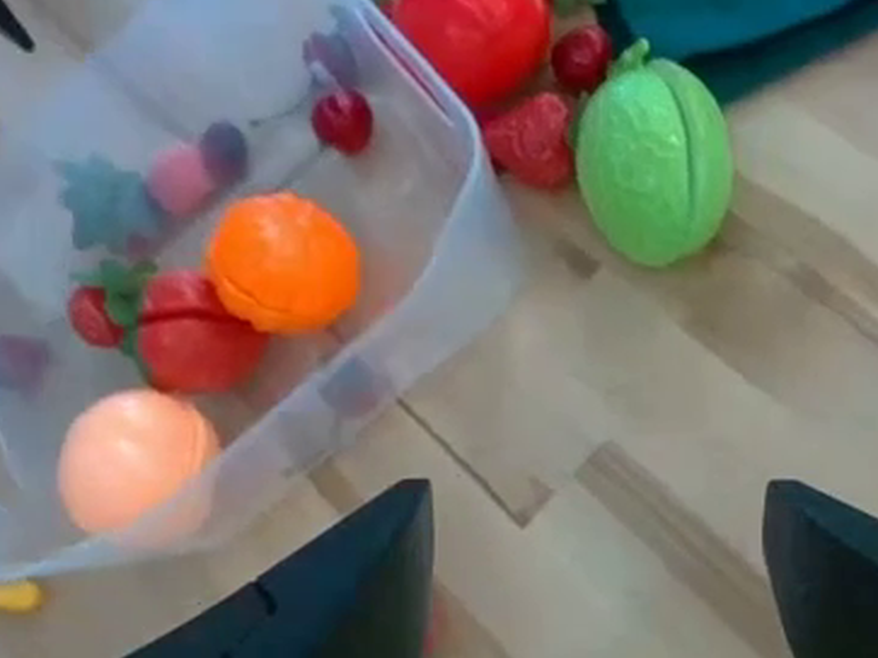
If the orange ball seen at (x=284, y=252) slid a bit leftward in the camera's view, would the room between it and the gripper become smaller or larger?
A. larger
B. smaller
A
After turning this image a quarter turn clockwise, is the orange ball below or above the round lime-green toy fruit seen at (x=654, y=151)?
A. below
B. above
B
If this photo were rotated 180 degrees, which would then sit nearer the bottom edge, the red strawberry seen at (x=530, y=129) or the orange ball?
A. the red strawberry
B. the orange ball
A
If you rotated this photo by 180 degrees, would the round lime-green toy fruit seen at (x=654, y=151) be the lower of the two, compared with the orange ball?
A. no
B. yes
B
